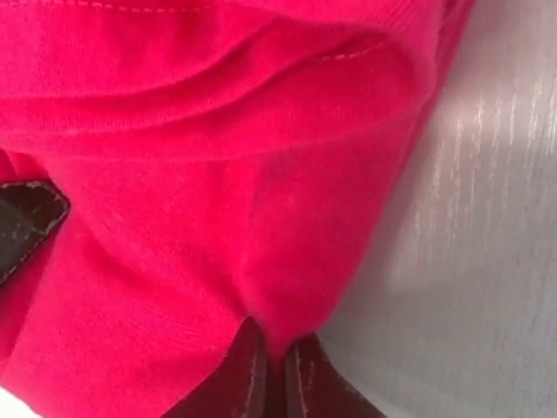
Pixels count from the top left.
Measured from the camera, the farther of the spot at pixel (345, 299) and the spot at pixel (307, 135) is the spot at pixel (345, 299).
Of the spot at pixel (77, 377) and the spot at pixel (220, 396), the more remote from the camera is the spot at pixel (77, 377).
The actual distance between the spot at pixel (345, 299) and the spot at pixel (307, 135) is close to 4.0 centimetres.
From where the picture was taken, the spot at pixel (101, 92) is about 12.1 centimetres away.
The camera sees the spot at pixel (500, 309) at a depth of 11.0 centimetres.
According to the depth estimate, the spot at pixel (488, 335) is 11.2 centimetres from the camera.
